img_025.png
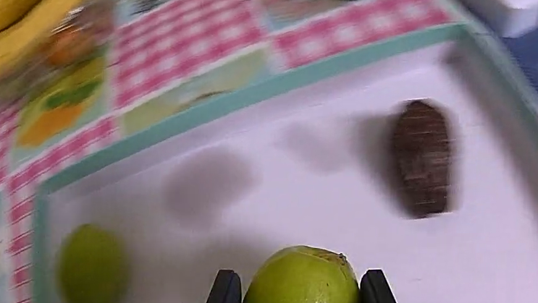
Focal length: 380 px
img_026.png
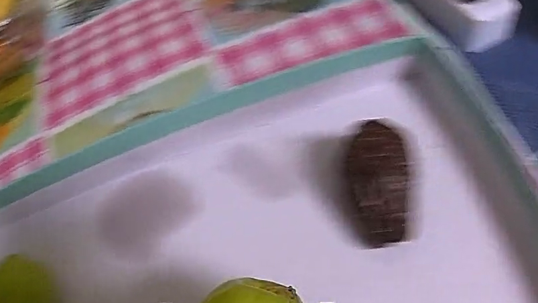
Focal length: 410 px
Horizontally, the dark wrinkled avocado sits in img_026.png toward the right.
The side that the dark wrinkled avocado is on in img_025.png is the right.
